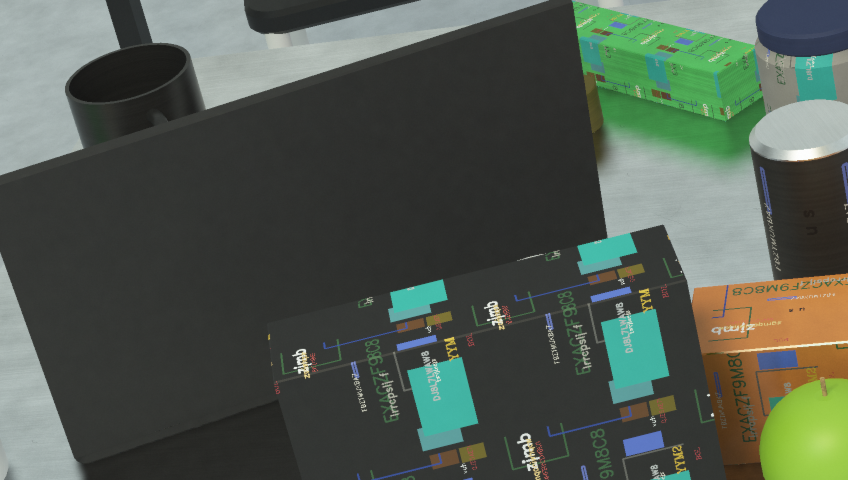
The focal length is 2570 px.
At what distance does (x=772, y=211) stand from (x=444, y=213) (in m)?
0.190

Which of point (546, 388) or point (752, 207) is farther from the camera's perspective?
point (752, 207)

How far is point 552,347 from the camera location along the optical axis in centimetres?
126.4

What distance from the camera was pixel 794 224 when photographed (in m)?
1.438

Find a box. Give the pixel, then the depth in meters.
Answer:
(667,62), 1.739 meters

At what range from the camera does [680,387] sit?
1.283 m

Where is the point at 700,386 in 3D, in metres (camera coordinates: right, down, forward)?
(0.138, 0.073, 1.284)

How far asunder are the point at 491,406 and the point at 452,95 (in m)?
0.233

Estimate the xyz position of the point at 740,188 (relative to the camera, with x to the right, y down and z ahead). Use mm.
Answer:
(202, -33, 1642)

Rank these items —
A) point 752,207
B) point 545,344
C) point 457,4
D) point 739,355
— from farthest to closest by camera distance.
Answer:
1. point 457,4
2. point 752,207
3. point 739,355
4. point 545,344

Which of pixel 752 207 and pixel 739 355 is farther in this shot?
pixel 752 207

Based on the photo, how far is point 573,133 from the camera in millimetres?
1485

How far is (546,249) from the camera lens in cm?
153.4

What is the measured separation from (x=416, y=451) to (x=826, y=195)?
29.6cm

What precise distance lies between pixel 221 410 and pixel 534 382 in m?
0.317

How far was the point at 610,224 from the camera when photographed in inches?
64.53

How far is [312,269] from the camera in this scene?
148.8cm

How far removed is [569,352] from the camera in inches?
49.87
